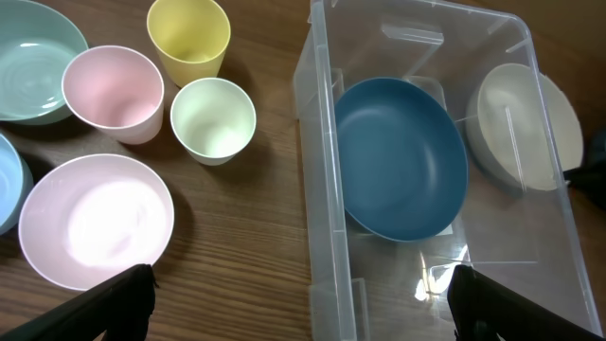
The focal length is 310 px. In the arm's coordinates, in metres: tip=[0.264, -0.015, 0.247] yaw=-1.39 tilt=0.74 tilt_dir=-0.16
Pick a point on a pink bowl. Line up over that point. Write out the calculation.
Pink bowl: pixel (96, 218)
Where the gripper would land: (233, 252)
Gap right in the picture ≈ -0.136 m
Gap up in the picture ≈ 0.032 m
Picture right, in the arm's axes = (cos(yaw), sin(yaw)) = (cos(-1.39), sin(-1.39)) = (0.180, -0.984)
Picture up, in the arm's axes = (-sin(yaw), cos(yaw)) = (0.984, 0.180)
Move = gap right * picture right + gap up * picture up = -0.136 * (0.180, -0.984) + 0.032 * (0.984, 0.180) = (0.007, 0.140) m
Target = tip + move = (0.264, -0.015) + (0.007, 0.140) = (0.271, 0.125) m
Length of the move = sqrt(0.007^2 + 0.140^2) = 0.140 m
Already lined up (within 0.02 m)? 0.140 >= 0.02, so no
